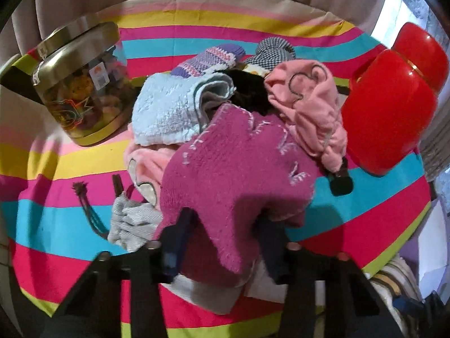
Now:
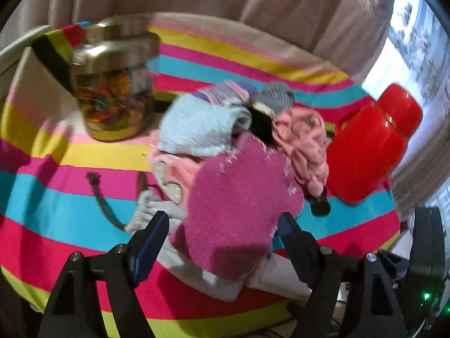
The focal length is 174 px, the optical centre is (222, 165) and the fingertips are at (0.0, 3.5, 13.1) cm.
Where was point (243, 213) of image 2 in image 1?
[223, 211]
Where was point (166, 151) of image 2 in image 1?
[141, 145]
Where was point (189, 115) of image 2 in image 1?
[157, 97]
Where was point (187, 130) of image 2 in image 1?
[153, 116]
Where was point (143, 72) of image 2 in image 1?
[102, 65]
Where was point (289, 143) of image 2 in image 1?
[291, 106]
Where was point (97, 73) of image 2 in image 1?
[60, 82]
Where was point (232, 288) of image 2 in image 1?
[223, 299]
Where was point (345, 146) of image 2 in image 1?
[363, 104]
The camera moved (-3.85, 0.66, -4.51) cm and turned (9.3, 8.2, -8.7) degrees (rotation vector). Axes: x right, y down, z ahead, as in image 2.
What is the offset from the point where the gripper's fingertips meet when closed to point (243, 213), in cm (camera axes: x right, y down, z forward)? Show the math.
Same point in image 1: (223, 211)
Lens distortion: small
Corrected for the turn = (223, 211) rotated by (-9.3, -8.2, 8.7) degrees = (188, 241)
Disparity in x = 188 - 243 = -55 px
Pixels from centre = 188 - 222 = -34 px
Depth = (focal length · move right - pixels from centre · move ahead) / disparity = (174 · (-3.85) - (-34) · (-4.51)) / (-55) = (-669.9 - 153.34) / (-55) = -823.24 / (-55) = 15.0 cm
Right of the camera = (x - centre x) · depth / focal length = (243 - 222) · 15.0 / 174 = 1.8 cm
Down from the camera = (y - centre y) · depth / focal length = (213 - 165) · 15.0 / 174 = 4.1 cm
From the fingertips = (right, down, depth) - fingertips = (1.8, 4.1, 15.0) - (0.0, 3.5, 13.1) = (1.8, 0.6, 1.9) cm
Between the fingers? no
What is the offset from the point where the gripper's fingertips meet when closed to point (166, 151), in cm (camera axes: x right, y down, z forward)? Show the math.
Same point in image 1: (141, 145)
Lens distortion: too large to triangulate
Estimated depth ≈ 19.9 cm
Right of the camera ≈ -6.6 cm
Down from the camera ≈ -1.6 cm
From the fingertips = (right, down, depth) - fingertips = (-6.6, -1.6, 19.9) - (0.0, 3.5, 13.1) = (-6.6, -5.1, 6.8) cm
Between the fingers? no
